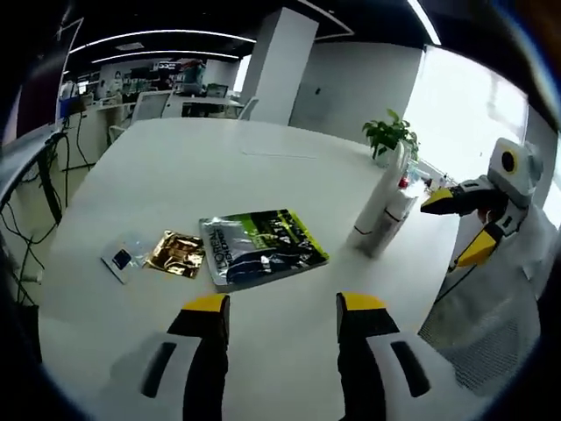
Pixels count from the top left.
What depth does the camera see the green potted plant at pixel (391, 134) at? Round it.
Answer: 0.87 meters
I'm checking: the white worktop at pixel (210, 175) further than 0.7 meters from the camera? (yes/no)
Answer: No
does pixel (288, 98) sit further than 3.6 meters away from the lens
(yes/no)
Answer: No
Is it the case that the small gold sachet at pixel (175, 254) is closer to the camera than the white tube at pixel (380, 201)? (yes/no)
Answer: Yes
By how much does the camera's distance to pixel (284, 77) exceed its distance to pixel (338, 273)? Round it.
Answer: 2.23 meters
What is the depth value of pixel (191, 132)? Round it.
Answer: 0.61 meters
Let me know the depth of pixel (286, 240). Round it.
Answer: 0.27 meters
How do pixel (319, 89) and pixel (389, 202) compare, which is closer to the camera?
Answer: Pixel (389, 202)
